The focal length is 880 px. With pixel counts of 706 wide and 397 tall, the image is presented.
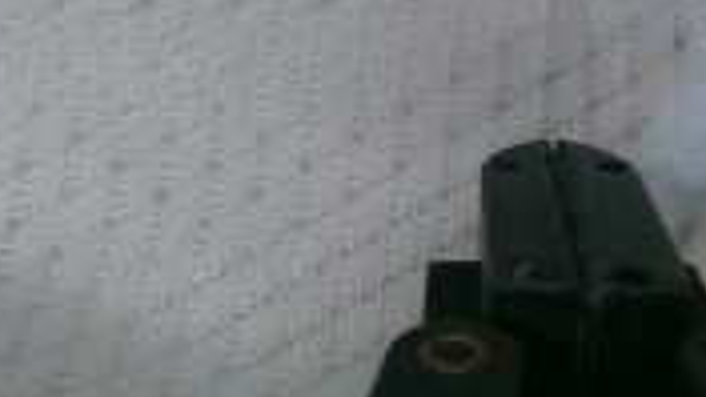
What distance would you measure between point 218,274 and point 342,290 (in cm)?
1.7

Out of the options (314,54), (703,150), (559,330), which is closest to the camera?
(559,330)

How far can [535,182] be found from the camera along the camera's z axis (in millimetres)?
91

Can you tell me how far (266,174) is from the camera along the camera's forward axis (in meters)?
0.122

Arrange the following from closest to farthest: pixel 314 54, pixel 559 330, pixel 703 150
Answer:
pixel 559 330, pixel 703 150, pixel 314 54

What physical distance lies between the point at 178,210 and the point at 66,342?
0.021 m

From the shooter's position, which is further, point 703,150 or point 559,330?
point 703,150

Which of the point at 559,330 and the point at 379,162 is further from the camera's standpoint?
the point at 379,162

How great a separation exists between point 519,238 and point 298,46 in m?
0.060

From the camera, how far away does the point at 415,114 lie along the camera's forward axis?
0.399ft

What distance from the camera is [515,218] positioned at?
85 millimetres

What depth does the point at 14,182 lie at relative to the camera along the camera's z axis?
12.8 cm

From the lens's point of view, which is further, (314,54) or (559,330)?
(314,54)

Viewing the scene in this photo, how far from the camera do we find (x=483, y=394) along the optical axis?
0.066 meters

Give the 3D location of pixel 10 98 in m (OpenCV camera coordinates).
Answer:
(-0.050, -0.015, 0.135)

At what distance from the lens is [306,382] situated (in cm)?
10.4

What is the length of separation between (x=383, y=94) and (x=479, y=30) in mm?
17

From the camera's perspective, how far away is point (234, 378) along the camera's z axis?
107 mm

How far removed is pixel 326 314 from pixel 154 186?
32mm

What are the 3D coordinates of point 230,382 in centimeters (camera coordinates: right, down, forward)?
(-1.4, 2.2, 10.7)

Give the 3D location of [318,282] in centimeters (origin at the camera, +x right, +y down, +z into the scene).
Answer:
(-0.4, 1.0, 11.2)

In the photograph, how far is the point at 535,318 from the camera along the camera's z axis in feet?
0.244
